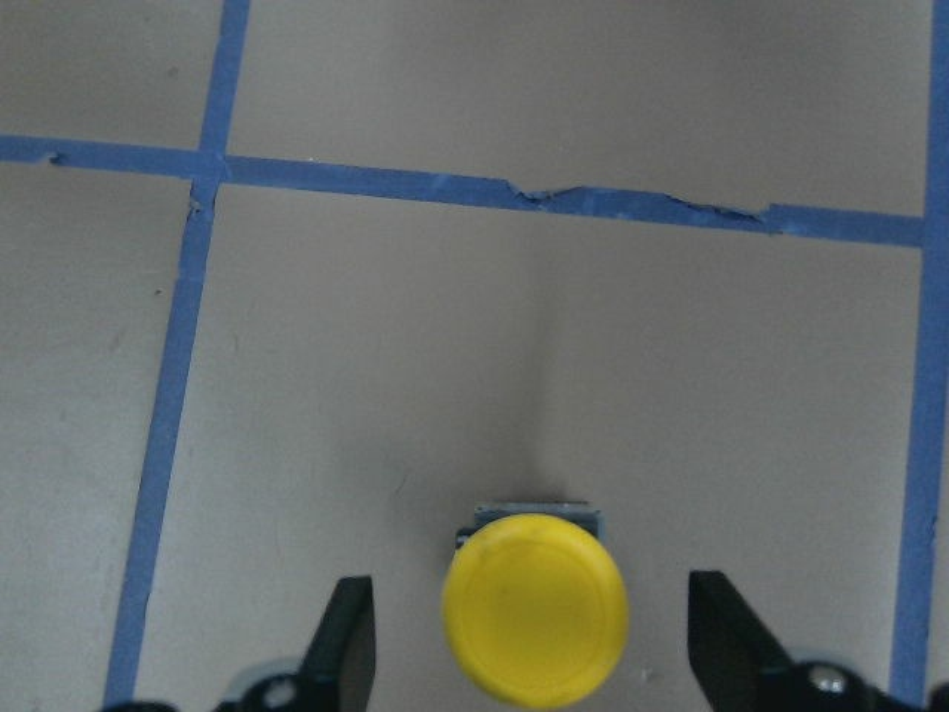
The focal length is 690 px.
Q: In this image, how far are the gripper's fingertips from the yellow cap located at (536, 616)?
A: about 2.3 centimeters
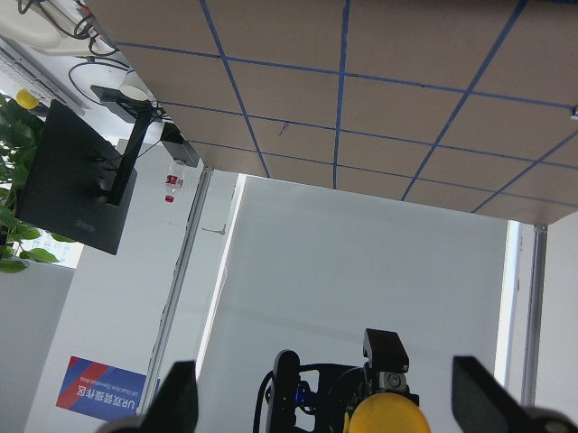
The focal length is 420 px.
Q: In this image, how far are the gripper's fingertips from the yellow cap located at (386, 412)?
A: about 13.6 centimeters
